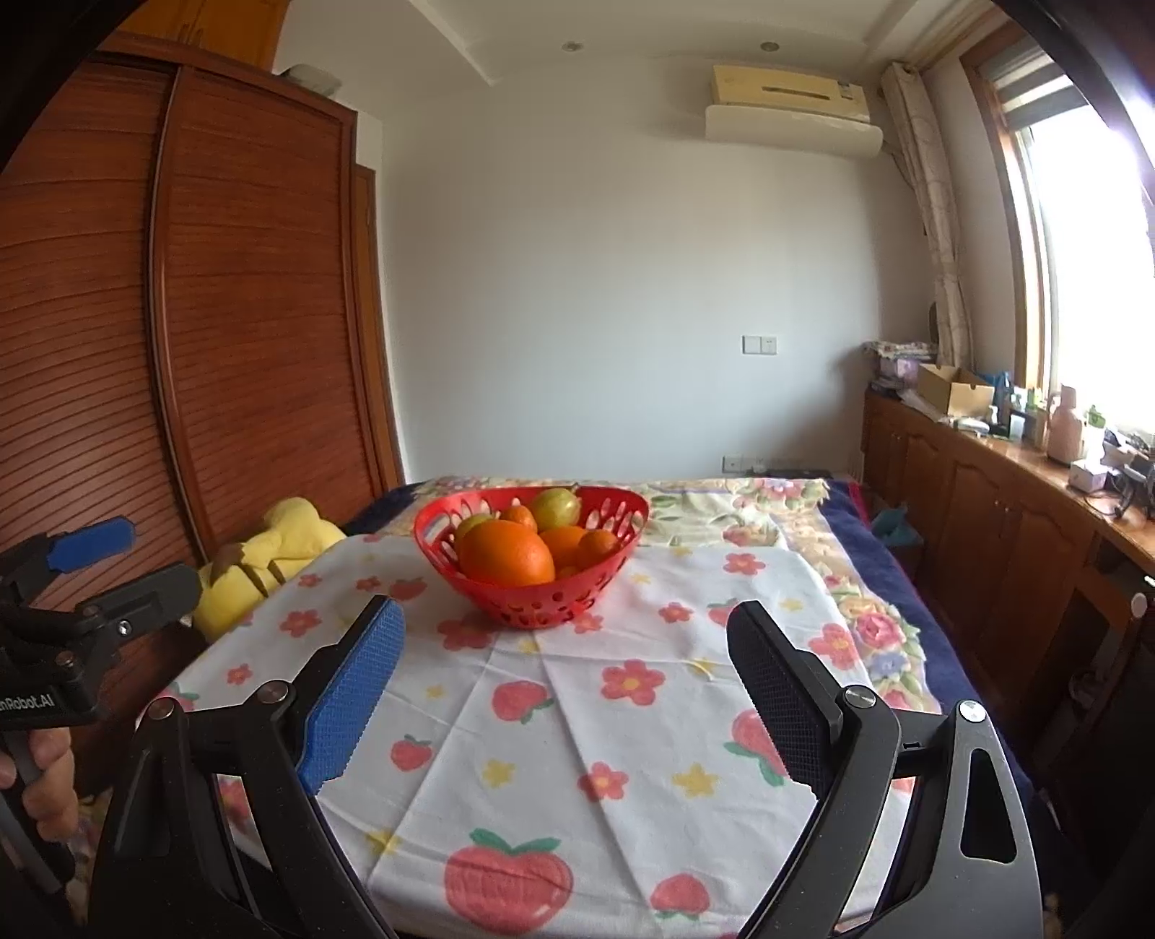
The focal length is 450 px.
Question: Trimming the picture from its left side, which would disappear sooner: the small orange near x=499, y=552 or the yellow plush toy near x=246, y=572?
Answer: The yellow plush toy

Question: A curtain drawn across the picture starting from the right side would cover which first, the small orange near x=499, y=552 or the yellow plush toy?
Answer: The small orange

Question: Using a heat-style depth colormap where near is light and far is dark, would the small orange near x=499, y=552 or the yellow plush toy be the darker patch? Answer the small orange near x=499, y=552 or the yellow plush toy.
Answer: The yellow plush toy

